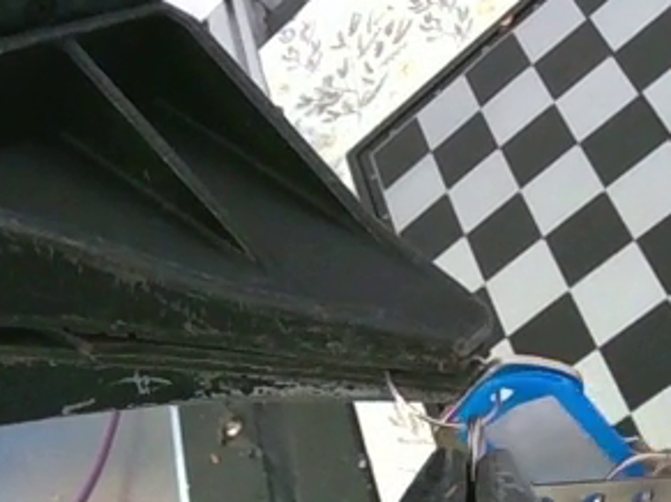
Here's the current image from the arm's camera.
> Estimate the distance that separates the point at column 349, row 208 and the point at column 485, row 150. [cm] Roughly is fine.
It comes to 35 cm.
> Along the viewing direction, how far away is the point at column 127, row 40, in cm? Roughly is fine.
The point at column 127, row 40 sits about 18 cm away.
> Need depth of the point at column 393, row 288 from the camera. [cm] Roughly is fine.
Around 16 cm.
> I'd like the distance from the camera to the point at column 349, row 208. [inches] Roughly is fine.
Around 7 in.
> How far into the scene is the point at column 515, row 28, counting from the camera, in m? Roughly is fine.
Roughly 0.55 m.
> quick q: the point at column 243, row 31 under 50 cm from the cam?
No
